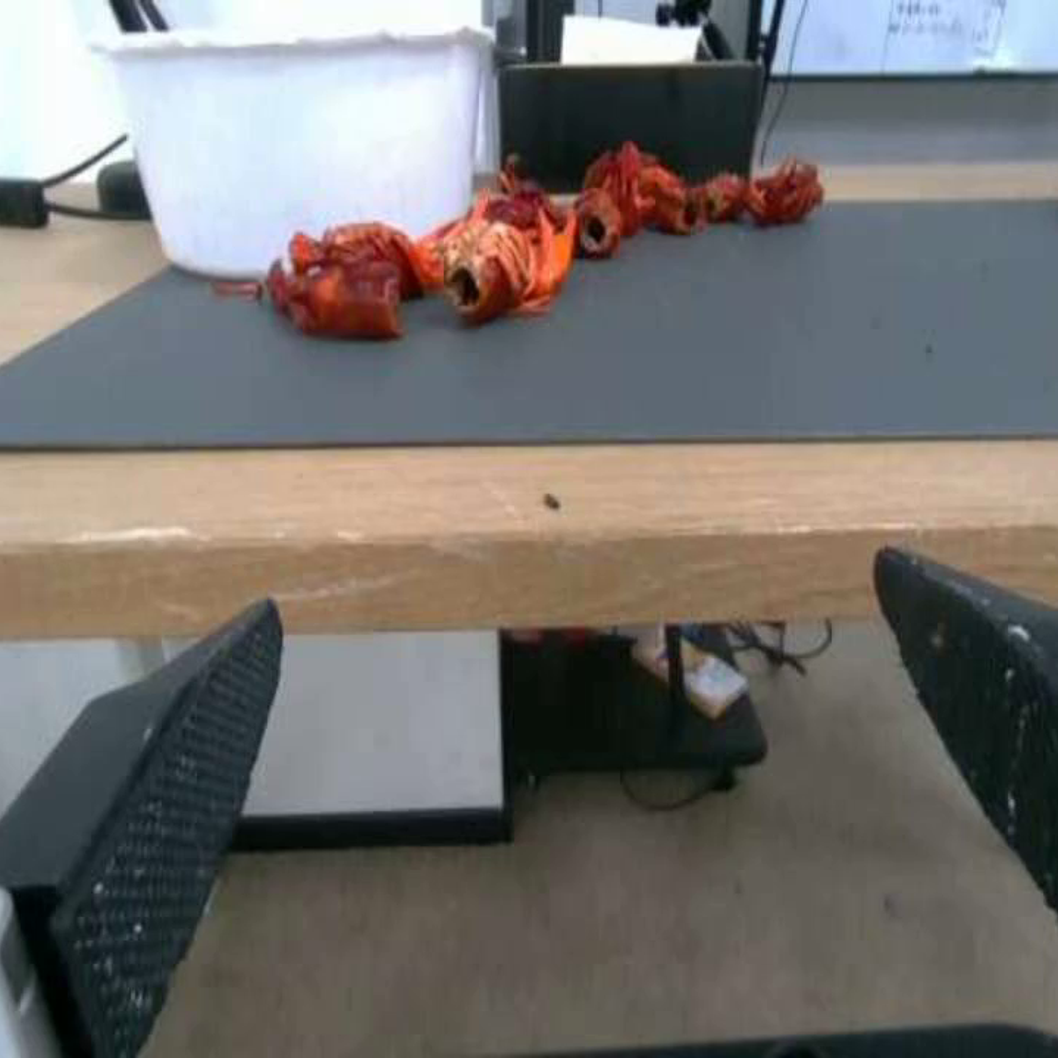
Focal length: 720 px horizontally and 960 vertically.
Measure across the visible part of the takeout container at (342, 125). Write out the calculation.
Actual span ≈ 18.4 cm
Edges: (138, 163), (478, 101)
Span in pixels = √((478 − 138)² + (163 − 101)²) = 346 px
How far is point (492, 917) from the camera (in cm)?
104.1
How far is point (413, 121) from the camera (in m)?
0.366
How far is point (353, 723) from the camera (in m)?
1.056
